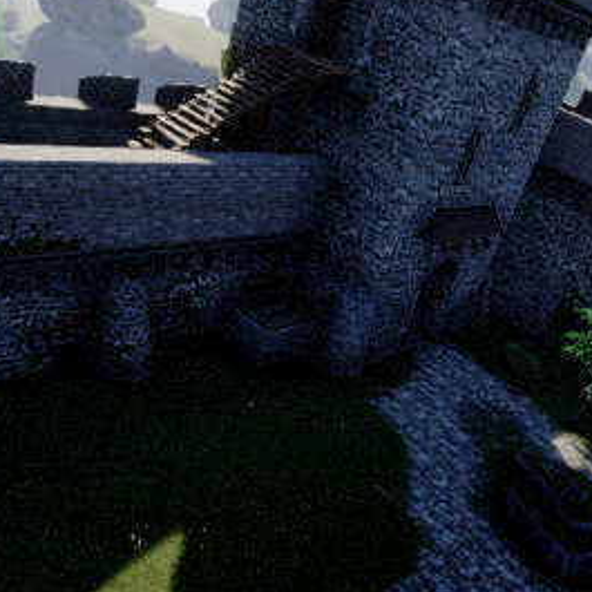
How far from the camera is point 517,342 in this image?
1368 inches

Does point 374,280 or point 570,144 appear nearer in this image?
point 374,280

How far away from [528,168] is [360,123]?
9.55 meters

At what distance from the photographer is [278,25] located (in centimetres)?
2820

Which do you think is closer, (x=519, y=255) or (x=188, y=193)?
(x=188, y=193)

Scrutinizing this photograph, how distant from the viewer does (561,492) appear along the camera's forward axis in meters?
21.0

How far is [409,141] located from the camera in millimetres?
24950

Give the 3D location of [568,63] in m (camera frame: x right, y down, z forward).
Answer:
(11.09, -9.17, 29.42)

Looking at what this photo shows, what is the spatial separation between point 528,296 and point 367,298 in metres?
14.2

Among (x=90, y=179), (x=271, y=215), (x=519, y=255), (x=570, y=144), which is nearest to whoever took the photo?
(x=90, y=179)

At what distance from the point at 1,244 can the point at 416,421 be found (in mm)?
14493

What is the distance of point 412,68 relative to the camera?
24570 millimetres

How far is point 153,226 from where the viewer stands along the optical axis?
22.1 metres

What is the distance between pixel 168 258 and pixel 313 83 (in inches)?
339

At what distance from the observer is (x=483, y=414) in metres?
27.5

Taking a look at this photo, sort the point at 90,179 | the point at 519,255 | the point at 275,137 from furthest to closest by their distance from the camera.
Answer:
the point at 519,255, the point at 275,137, the point at 90,179

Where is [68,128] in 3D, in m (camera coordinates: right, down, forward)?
(-6.77, -4.88, 23.49)

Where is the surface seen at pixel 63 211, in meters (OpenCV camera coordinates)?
(-5.90, -2.04, 19.71)

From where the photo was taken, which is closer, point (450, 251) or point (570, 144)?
point (450, 251)

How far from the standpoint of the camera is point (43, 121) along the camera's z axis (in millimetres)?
22809

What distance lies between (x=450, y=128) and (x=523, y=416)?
37.9 feet

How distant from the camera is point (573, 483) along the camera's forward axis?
69.2 feet

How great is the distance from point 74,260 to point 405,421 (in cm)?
1212
